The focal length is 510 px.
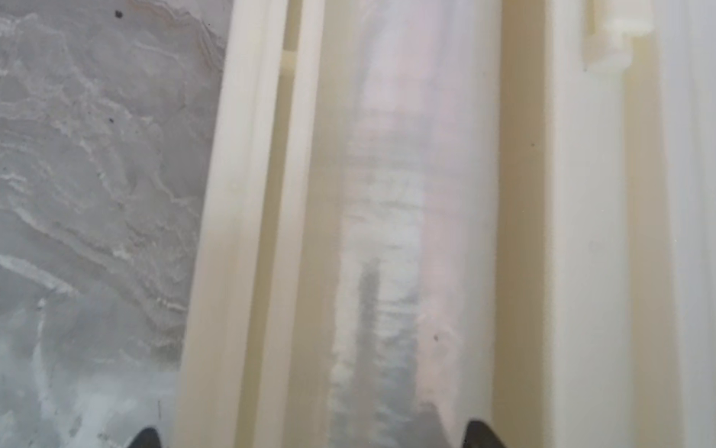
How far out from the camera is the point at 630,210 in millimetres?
117

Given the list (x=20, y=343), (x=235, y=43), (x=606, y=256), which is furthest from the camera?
(x=20, y=343)

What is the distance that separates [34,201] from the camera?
0.15 metres

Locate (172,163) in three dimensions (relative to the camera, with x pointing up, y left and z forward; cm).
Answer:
(1.9, 6.3, 16.5)

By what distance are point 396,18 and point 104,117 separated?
109 millimetres

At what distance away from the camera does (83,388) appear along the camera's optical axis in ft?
0.50

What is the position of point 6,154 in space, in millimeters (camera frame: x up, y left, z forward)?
(21, 111, 152)

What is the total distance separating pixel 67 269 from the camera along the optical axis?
154 millimetres

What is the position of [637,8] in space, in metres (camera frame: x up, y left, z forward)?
(0.046, -0.062, 0.116)

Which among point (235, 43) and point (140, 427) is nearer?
point (235, 43)

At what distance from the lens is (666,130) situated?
4.65 inches

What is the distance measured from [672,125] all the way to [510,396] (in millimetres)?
67

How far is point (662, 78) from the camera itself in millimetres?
119

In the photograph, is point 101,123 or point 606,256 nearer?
point 606,256

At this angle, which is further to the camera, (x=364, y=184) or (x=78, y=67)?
(x=78, y=67)

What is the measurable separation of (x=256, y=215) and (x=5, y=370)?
110mm

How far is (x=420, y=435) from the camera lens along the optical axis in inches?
3.82

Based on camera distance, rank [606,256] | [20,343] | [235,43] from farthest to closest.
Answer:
[20,343] → [606,256] → [235,43]

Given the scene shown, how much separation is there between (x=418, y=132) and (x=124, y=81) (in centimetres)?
11.4

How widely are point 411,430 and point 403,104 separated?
5.6 cm

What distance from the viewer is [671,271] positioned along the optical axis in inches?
4.49

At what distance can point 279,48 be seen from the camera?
0.306ft
